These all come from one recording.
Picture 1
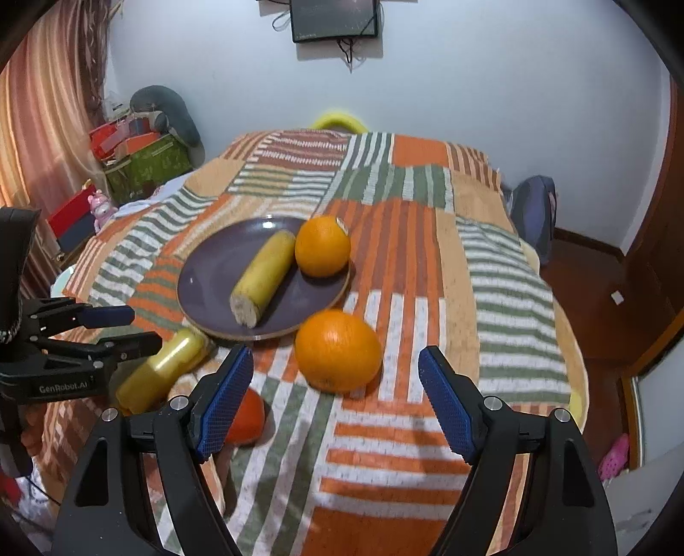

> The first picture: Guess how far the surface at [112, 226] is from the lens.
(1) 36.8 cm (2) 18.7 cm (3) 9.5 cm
1
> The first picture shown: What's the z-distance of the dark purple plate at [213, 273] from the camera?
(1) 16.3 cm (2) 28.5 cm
2
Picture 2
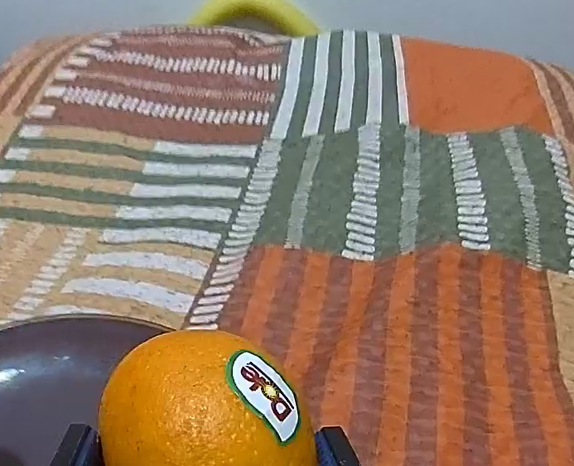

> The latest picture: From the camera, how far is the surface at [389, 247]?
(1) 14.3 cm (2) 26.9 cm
2
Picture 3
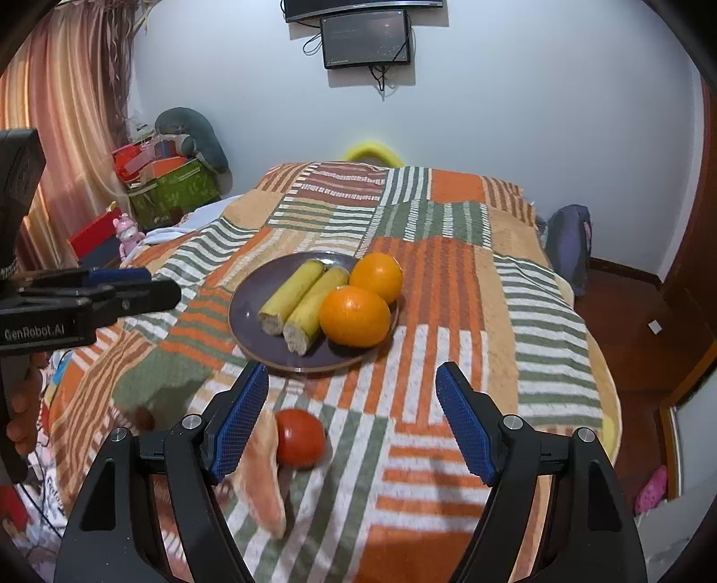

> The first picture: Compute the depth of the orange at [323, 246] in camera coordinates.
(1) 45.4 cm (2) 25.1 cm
2
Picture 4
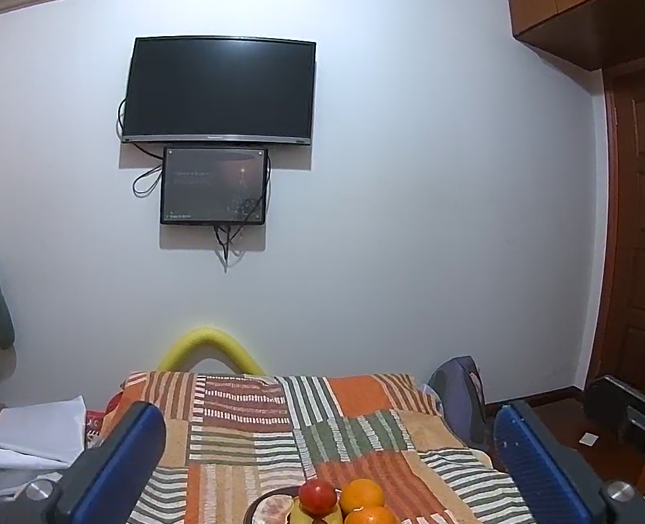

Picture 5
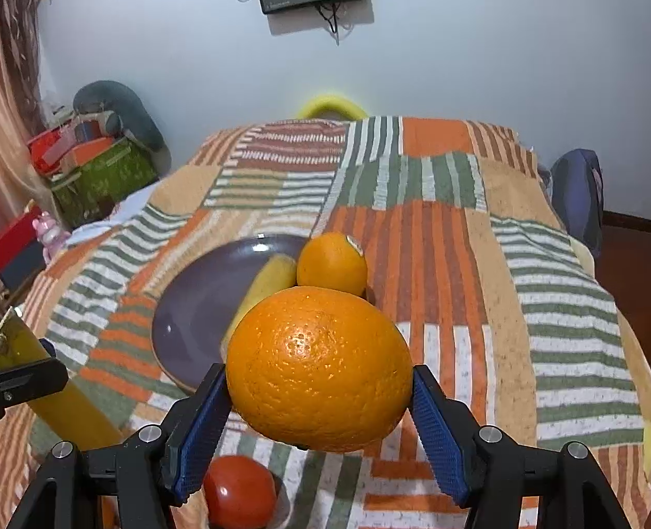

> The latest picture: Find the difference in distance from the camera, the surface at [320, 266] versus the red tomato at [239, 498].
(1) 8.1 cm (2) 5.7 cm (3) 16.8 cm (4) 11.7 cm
4
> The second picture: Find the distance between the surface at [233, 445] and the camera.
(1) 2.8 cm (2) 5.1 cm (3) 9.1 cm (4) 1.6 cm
3
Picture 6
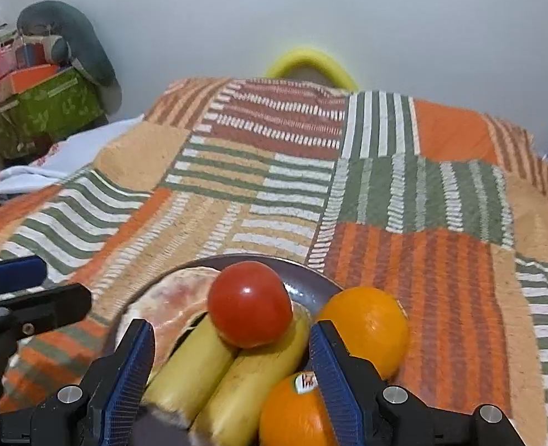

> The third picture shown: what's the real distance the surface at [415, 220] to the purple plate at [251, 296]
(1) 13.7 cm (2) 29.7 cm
2
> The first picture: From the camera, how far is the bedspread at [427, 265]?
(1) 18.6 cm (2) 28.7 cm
2
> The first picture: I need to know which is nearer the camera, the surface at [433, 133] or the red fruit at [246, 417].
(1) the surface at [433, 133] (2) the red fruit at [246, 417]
2
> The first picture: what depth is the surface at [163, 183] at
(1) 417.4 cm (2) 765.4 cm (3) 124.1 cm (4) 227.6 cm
3
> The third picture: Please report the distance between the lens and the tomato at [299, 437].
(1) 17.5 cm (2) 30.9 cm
1
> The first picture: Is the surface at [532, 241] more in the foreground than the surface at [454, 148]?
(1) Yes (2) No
2
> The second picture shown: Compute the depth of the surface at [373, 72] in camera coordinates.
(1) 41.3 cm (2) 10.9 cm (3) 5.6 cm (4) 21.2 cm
1
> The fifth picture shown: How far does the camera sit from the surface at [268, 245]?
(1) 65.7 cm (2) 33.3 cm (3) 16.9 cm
2
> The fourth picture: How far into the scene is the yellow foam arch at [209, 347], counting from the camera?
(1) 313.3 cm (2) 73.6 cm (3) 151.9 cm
3
